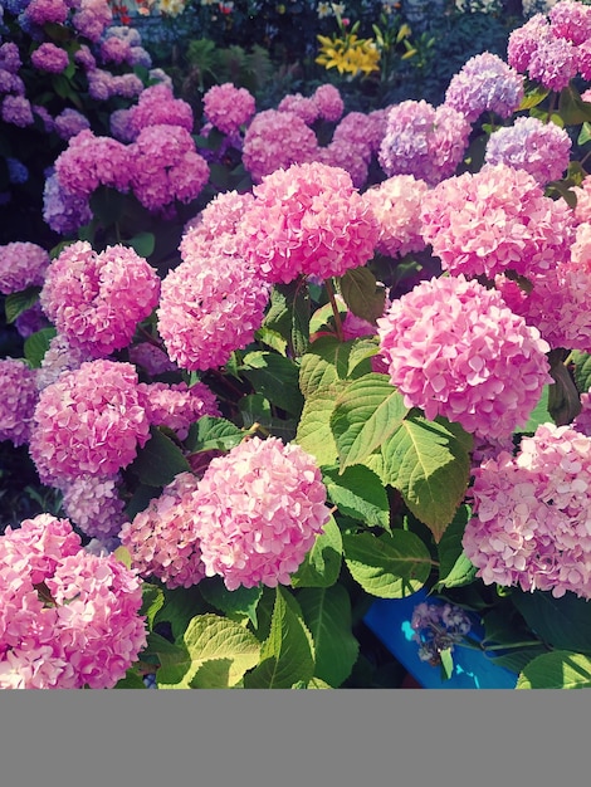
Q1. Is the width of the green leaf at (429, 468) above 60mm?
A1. Yep

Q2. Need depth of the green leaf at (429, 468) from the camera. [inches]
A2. 42.4in

